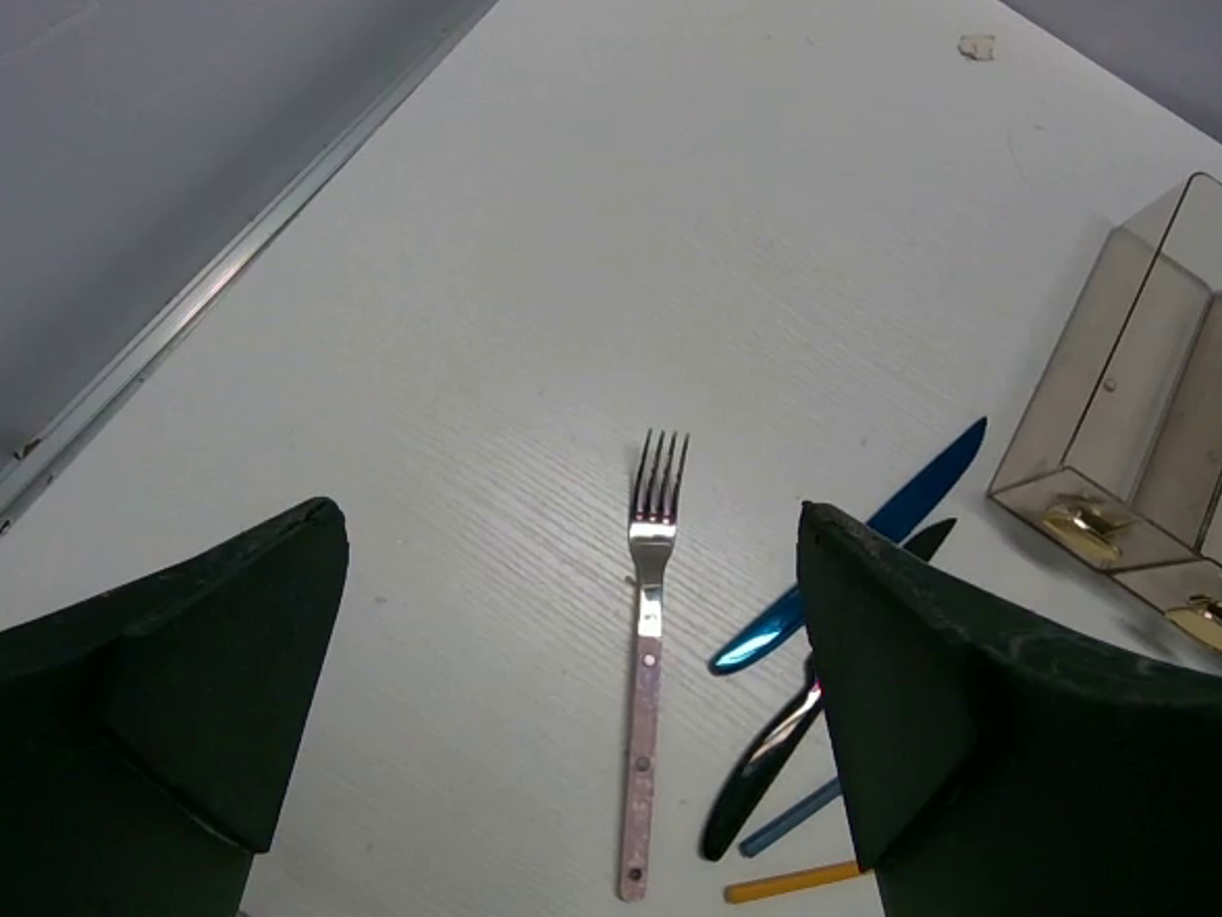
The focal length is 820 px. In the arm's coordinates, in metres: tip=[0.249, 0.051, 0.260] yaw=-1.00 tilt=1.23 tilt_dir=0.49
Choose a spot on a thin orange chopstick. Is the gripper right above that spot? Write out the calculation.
Thin orange chopstick: at (832, 874)
Going straight down, the gripper lands at: (477, 634)
Error right in the image ≈ 0.170 m
Error up in the image ≈ -0.107 m
Image right, in the arm's axes = (cos(yaw), sin(yaw)) = (cos(-1.00), sin(-1.00)) = (0.540, -0.841)
Image up, in the arm's axes = (-sin(yaw), cos(yaw)) = (0.841, 0.540)
Move = error right × image right + error up × image up = 0.170 × (0.540, -0.841) + (-0.107) × (0.841, 0.540) = (0.002, -0.201) m
Target = tip + move = (0.249, 0.051) + (0.002, -0.201) = (0.251, -0.150) m
Distance to move = √(0.002² + (-0.201)²) = 0.201 m
Lined up (within 0.02 m)? 0.201 ≥ 0.02, so no
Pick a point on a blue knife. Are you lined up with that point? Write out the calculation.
Blue knife: at (919, 495)
Going straight down, the gripper lands at: (477, 634)
Error right in the image ≈ 0.234 m
Error up in the image ≈ 0.076 m
Image right, in the arm's axes = (cos(yaw), sin(yaw)) = (cos(-1.00), sin(-1.00)) = (0.540, -0.841)
Image up, in the arm's axes = (-sin(yaw), cos(yaw)) = (0.841, 0.540)
Move = error right × image right + error up × image up = 0.234 × (0.540, -0.841) + 0.076 × (0.841, 0.540) = (0.190, -0.156) m
Target = tip + move = (0.249, 0.051) + (0.190, -0.156) = (0.439, -0.105) m
Distance to move = √(0.190² + (-0.156)²) = 0.246 m
Lined up (within 0.02 m)? 0.246 ≥ 0.02, so no
